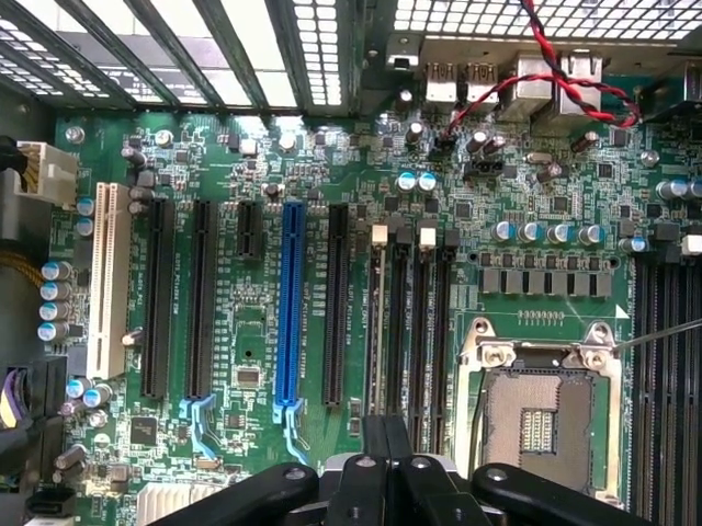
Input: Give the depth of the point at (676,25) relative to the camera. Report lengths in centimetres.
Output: I'd say 15.8 cm.
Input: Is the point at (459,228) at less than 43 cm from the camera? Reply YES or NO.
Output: YES
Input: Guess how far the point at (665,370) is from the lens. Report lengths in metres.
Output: 0.197 m from the camera.
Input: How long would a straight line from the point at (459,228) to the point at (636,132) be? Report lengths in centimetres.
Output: Around 9.8 cm, point to point.
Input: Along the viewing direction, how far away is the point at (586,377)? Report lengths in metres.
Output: About 0.198 m from the camera.
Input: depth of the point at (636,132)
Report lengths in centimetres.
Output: Looks like 20.4 cm.
